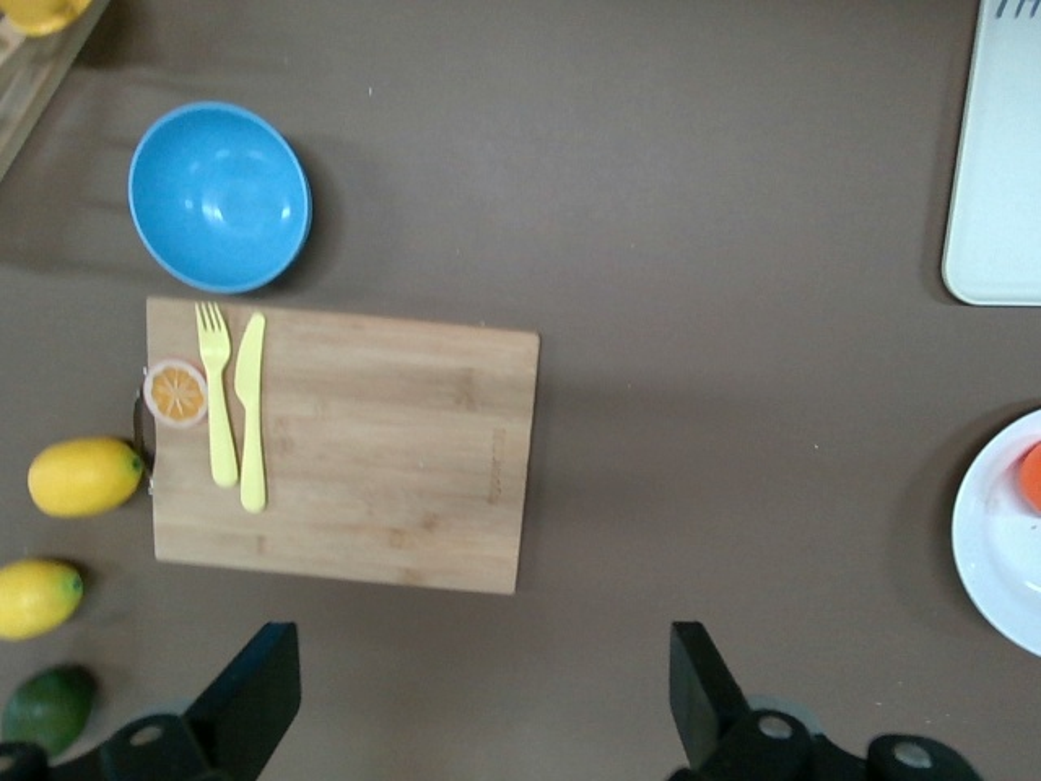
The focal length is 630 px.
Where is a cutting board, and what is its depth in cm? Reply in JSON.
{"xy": [396, 423], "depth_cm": 54.1}
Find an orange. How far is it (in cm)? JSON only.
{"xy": [174, 386], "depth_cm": 53.3}
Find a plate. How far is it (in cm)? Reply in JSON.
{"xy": [996, 529], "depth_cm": 55.0}
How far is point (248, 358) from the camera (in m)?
0.529
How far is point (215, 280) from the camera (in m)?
0.492
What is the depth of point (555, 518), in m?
0.568
